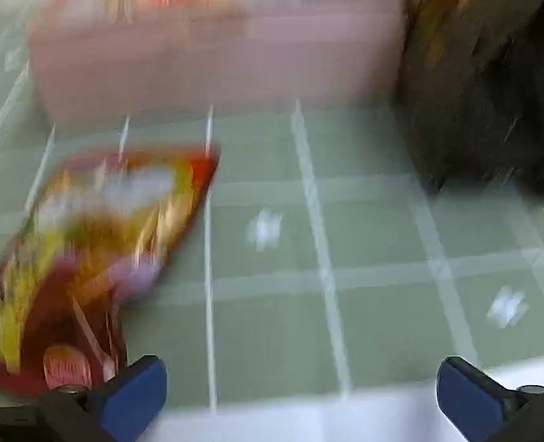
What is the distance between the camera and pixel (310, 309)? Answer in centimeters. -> Close to 16.5 centimeters.
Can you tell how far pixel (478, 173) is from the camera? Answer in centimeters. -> About 20.4 centimeters.
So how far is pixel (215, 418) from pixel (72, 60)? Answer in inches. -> About 7.4 inches apart.
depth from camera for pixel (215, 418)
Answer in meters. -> 0.140 meters or so.
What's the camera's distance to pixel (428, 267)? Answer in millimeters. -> It's 174 millimeters away.
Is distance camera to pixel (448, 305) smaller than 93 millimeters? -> nope
